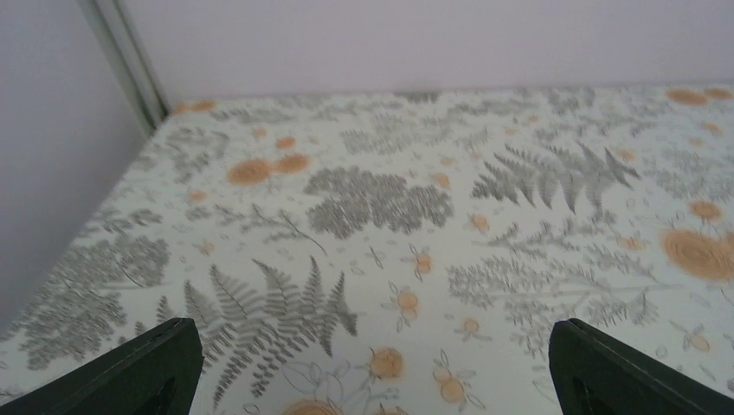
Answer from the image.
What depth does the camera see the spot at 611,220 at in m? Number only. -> 0.292
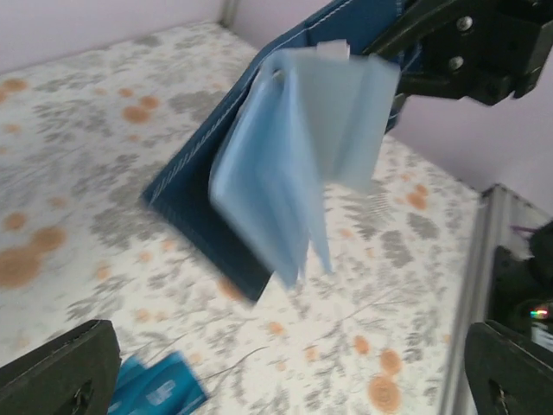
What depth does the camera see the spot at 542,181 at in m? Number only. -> 0.751
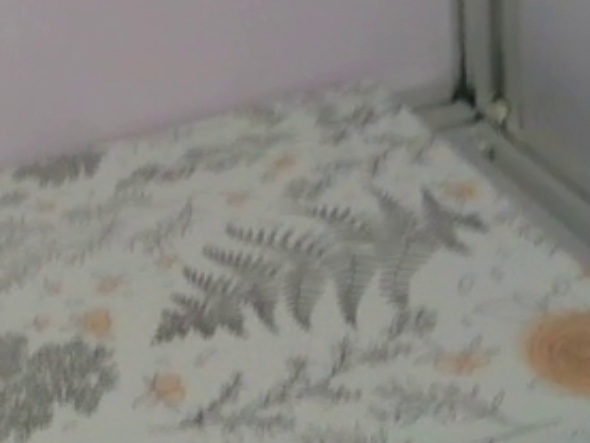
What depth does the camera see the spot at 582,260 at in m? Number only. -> 0.411
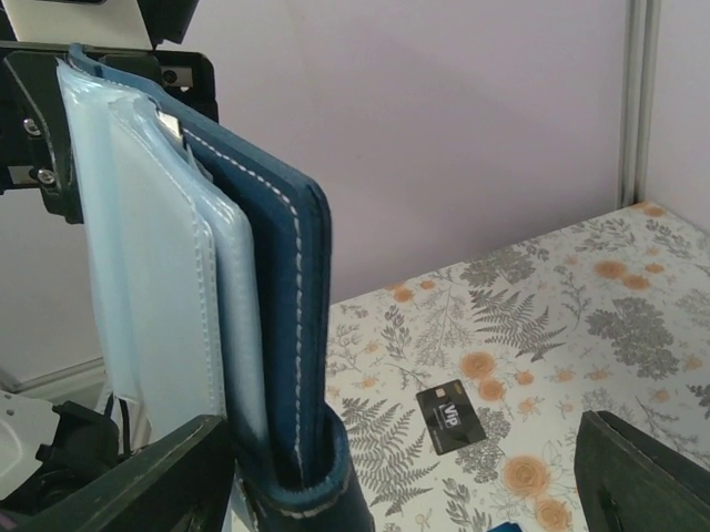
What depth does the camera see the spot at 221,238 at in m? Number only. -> 0.080
